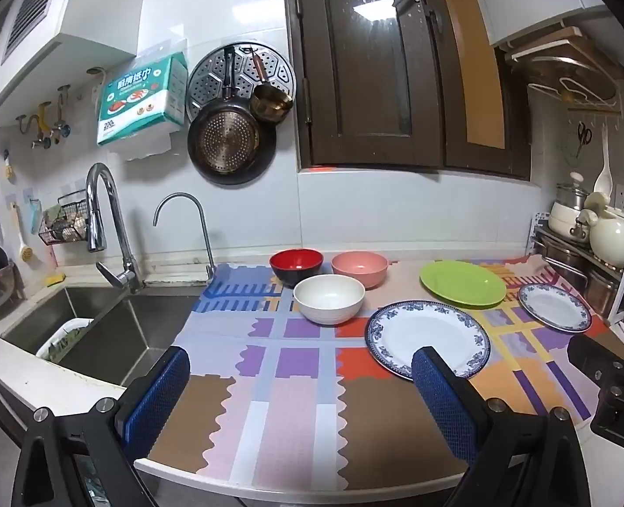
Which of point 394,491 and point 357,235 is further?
point 357,235

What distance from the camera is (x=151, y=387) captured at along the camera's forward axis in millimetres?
67

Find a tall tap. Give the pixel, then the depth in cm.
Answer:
[118, 219], 55.0 cm

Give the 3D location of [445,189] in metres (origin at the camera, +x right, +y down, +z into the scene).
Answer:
(0.332, -0.162, 0.601)

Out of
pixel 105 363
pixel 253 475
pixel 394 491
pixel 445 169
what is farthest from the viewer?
pixel 445 169

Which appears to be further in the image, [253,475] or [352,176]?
[352,176]

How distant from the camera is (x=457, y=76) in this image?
0.540 m

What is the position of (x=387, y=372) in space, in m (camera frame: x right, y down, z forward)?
(0.104, 0.159, 0.331)

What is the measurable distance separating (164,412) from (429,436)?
0.921 ft

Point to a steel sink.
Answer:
(98, 324)

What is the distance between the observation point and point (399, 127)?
1.895 ft

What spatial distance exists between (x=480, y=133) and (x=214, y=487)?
923 millimetres

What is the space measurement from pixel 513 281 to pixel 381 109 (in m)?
0.530

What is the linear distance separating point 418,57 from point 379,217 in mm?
413

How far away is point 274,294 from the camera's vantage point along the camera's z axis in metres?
0.553

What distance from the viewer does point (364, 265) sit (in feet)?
1.972

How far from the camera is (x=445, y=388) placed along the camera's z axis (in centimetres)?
7.3

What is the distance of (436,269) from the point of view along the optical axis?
23.24 inches

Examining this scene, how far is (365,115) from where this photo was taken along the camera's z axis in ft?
1.941
